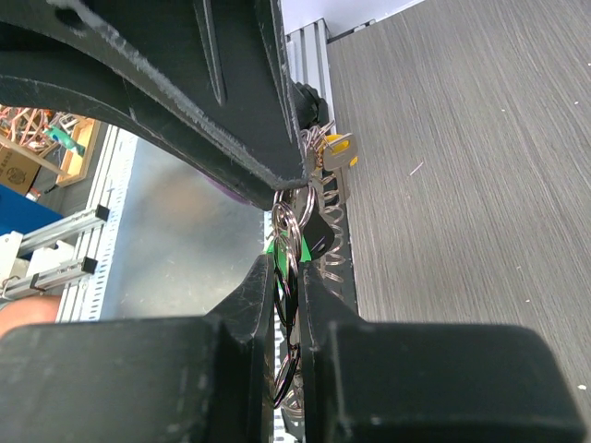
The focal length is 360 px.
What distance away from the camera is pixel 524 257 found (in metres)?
0.369

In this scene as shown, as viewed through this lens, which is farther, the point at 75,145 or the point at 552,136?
the point at 75,145

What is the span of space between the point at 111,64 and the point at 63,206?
2762 millimetres

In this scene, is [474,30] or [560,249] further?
[474,30]

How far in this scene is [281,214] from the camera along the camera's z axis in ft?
0.460

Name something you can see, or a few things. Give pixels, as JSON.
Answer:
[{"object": "yellow-headed key", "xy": [337, 150]}]

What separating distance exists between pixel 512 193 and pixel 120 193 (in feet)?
2.316

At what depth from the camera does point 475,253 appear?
1.286 feet

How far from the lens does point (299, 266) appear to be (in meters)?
0.125

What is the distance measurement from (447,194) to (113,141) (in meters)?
0.769

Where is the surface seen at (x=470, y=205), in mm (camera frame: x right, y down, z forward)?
(201, -18, 416)

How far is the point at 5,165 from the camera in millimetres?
2621

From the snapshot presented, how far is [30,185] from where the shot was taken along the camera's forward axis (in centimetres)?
276.2

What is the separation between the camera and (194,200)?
0.638 metres

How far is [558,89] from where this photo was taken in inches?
16.72

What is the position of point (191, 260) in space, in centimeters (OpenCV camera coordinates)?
(-16.9, 6.3, 57.9)

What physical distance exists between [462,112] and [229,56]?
436 mm

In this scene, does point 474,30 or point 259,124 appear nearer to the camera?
point 259,124
